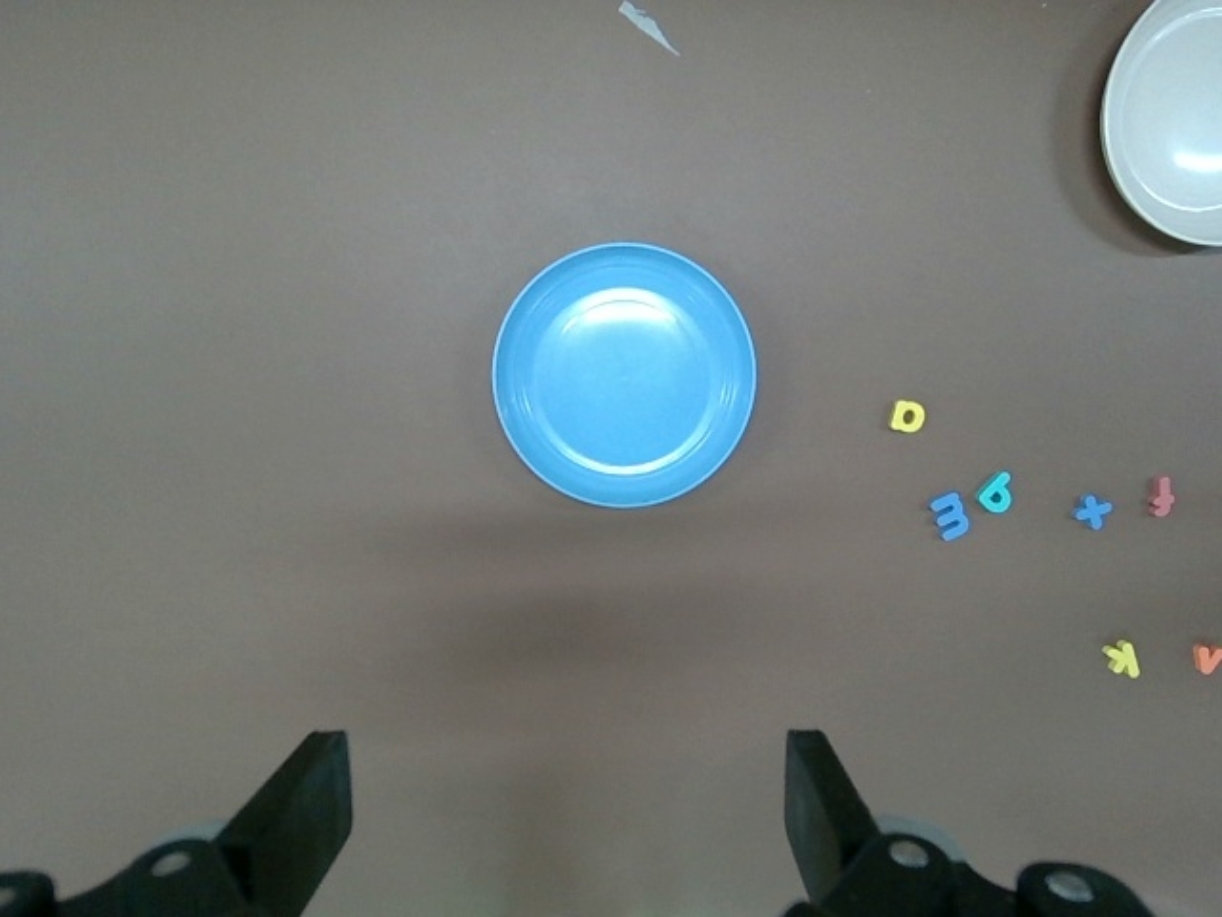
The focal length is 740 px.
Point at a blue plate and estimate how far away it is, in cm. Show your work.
Location: (625, 354)
Edge pixels: (624, 243), (624, 507)
Apparent span = 507 - 243 = 264 px
Real span ≈ 19.7 cm
Depth = focal length × real span / apparent span = 740 × 19.7 / 264 = 55.2 cm
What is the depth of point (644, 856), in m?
0.639
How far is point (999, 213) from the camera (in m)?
0.568
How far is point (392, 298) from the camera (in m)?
0.561
